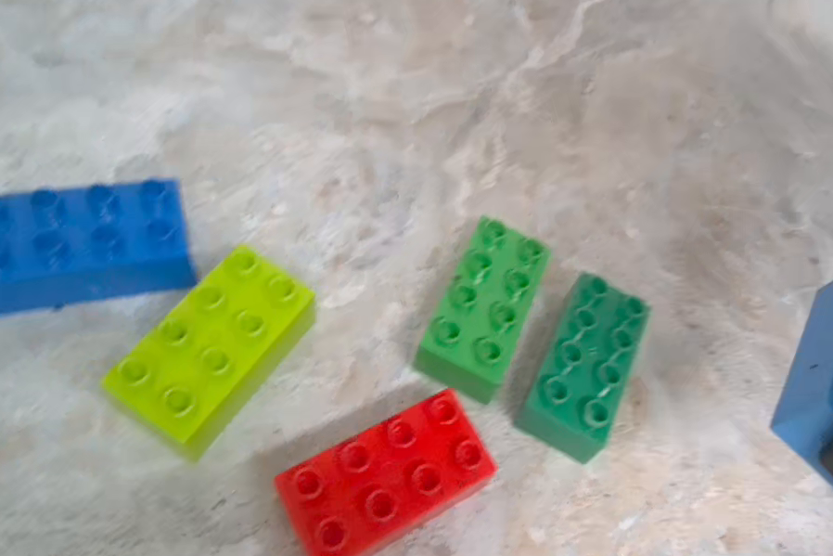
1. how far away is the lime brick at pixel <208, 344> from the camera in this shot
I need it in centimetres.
That's 19.5 centimetres.
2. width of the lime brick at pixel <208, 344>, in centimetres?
Close to 3.4 centimetres.
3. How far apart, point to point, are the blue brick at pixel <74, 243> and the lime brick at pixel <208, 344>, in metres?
About 0.055 metres.
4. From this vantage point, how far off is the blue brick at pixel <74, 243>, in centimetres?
The camera is 20.0 centimetres from the blue brick at pixel <74, 243>.
